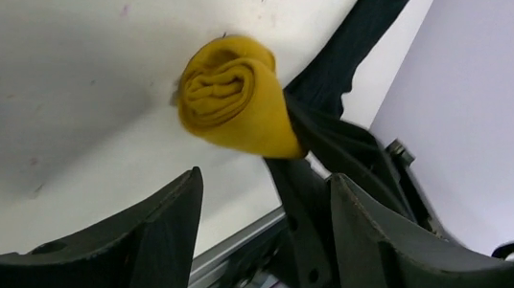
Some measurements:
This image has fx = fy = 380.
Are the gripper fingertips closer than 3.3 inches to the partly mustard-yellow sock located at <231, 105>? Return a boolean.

true

